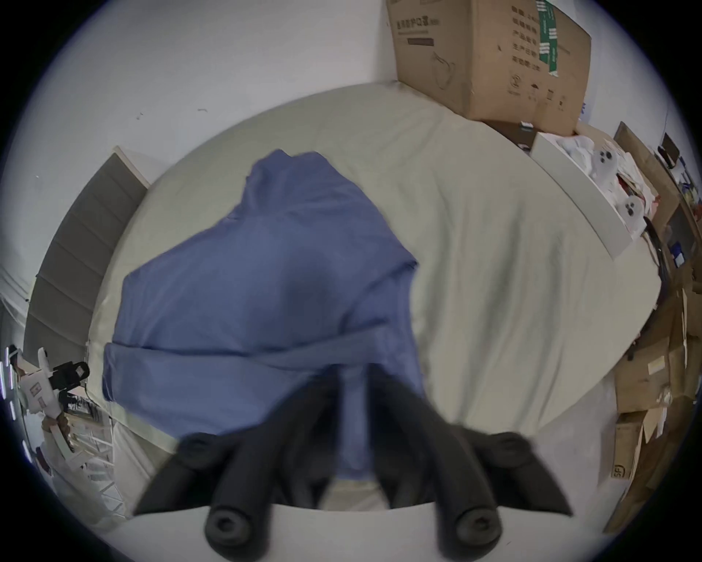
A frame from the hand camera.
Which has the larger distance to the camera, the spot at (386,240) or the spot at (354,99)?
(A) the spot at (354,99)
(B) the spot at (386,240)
A
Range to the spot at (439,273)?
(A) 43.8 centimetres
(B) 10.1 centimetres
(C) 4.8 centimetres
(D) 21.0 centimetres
D
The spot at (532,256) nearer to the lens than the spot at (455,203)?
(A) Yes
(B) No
A
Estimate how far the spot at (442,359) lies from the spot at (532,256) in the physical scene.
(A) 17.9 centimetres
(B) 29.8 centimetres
A
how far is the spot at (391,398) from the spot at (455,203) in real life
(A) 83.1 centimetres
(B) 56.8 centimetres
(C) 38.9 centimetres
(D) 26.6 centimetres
D
